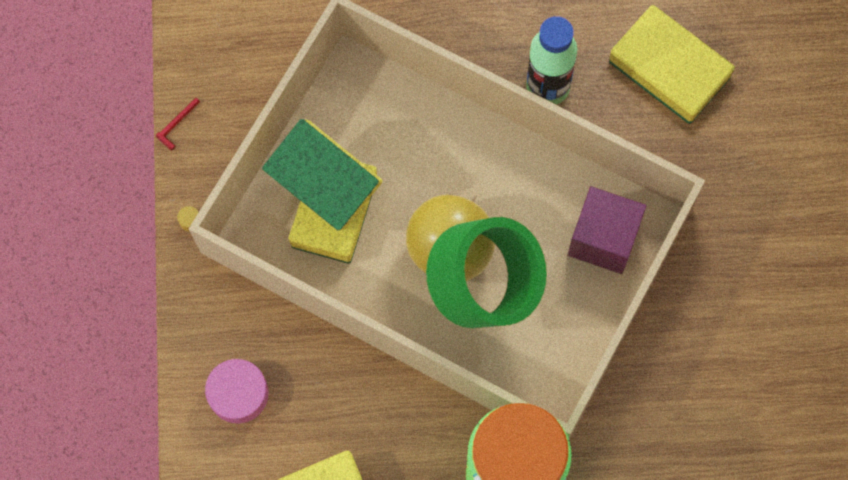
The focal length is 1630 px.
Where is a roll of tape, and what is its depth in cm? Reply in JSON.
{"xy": [518, 266], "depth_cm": 143.1}
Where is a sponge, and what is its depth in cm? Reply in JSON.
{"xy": [322, 174], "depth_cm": 144.5}
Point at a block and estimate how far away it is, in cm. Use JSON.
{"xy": [606, 230], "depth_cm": 145.4}
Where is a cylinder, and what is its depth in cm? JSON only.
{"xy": [236, 391], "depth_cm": 144.9}
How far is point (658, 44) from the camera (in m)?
1.539
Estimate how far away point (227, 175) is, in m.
1.455
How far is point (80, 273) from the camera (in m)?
2.454
